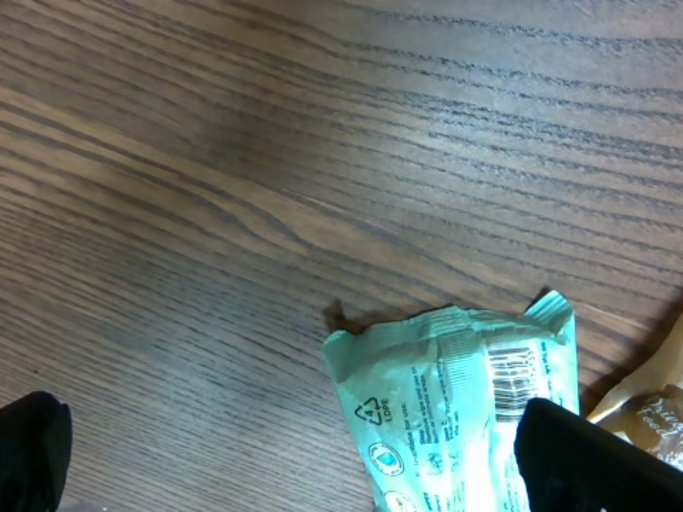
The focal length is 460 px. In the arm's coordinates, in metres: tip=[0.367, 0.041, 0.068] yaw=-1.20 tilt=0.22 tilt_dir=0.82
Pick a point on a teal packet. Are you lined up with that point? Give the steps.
Teal packet: pixel (440, 374)
Going straight down, the gripper lands at: (301, 298)
Gap right in the picture ≈ 0.046 m
Gap up in the picture ≈ -0.016 m
Picture right, in the arm's axes = (cos(yaw), sin(yaw)) = (cos(-1.20), sin(-1.20)) = (0.362, -0.932)
Picture up, in the arm's axes = (-sin(yaw), cos(yaw)) = (0.932, 0.362)
Move = gap right × picture right + gap up × picture up = 0.046 × (0.362, -0.932) + (-0.016) × (0.932, 0.362) = (0.002, -0.049) m
New position = tip + move = (0.367, 0.041) + (0.002, -0.049) = (0.369, -0.008) m
Distance to move = √(0.002² + (-0.049)²) = 0.049 m
Lined up (within 0.02 m)? 0.049 ≥ 0.02, so no
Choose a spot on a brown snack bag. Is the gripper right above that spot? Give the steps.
Brown snack bag: pixel (668, 410)
Going straight down, the gripper lands at: (301, 298)
Gap right in the picture ≈ 0.117 m
Gap up in the picture ≈ -0.025 m
Picture right, in the arm's axes = (cos(yaw), sin(yaw)) = (cos(-1.20), sin(-1.20)) = (0.362, -0.932)
Picture up, in the arm's axes = (-sin(yaw), cos(yaw)) = (0.932, 0.362)
Move = gap right × picture right + gap up × picture up = 0.117 × (0.362, -0.932) + (-0.025) × (0.932, 0.362) = (0.019, -0.118) m
New position = tip + move = (0.367, 0.041) + (0.019, -0.118) = (0.386, -0.077) m
Distance to move = √(0.019² + (-0.118)²) = 0.120 m
Lined up (within 0.02 m)? 0.120 ≥ 0.02, so no
